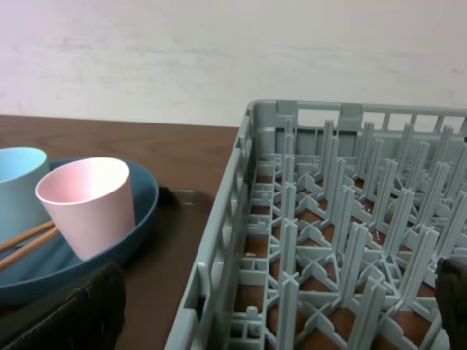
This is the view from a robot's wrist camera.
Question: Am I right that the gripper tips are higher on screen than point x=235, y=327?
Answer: Yes.

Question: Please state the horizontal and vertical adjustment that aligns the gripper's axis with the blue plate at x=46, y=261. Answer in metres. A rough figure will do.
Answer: Left 0.22 metres and down 0.13 metres.

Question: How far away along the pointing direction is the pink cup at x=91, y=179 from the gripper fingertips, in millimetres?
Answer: Approximately 206 millimetres.

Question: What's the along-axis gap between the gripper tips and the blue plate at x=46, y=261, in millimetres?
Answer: Approximately 170 millimetres.

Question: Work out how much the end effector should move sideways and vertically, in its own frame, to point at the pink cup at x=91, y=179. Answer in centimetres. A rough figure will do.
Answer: Left 18 centimetres and down 6 centimetres.

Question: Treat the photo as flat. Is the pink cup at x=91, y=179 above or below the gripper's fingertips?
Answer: Above.

